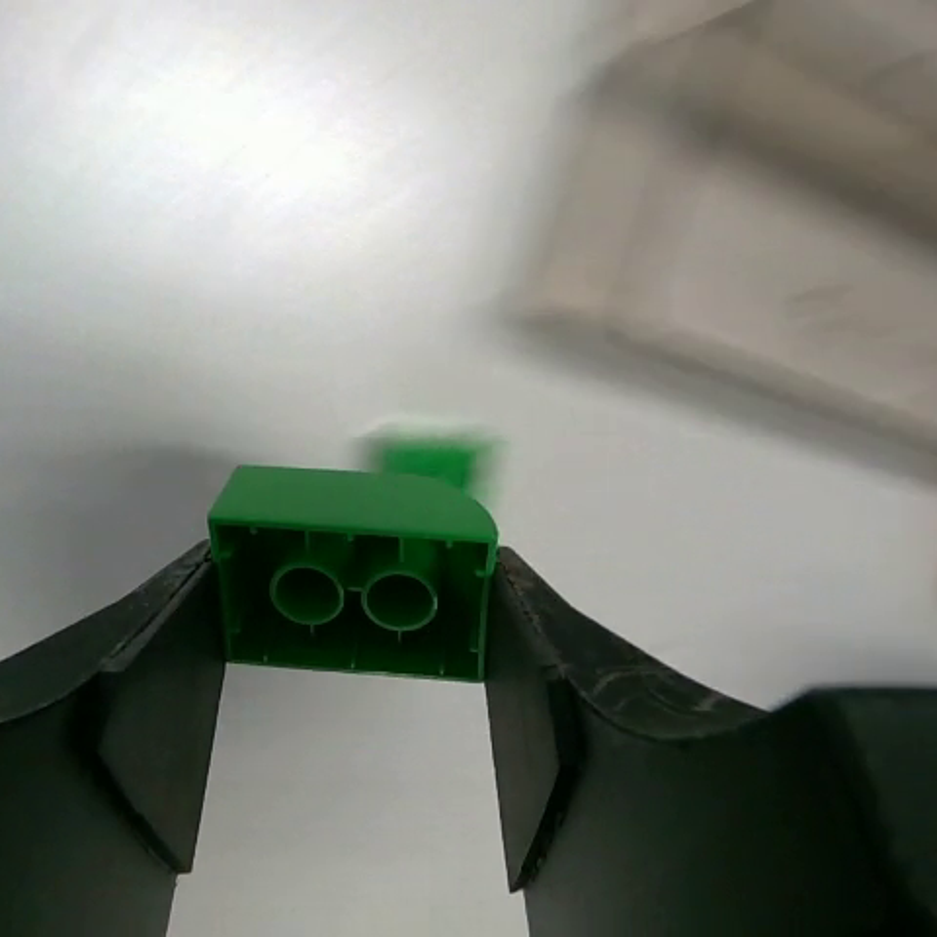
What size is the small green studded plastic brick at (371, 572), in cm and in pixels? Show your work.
Physical size: about 4.6 cm
Edge pixels: (216, 561), (488, 581)
Size in the image = sqrt((488 - 216)^2 + (581 - 561)^2) = 273 px
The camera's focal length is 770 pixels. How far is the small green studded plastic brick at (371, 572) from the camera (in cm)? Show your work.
Depth = focal length * physical size / size in the image = 770 * 4.6 / 273 = 13.0 cm
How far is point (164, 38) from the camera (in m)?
0.192
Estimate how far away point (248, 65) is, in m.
0.198
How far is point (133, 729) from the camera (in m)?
0.094
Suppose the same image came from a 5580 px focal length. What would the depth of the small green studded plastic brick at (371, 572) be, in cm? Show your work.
Depth = focal length * physical size / size in the image = 5580 * 4.6 / 273 = 94.0 cm
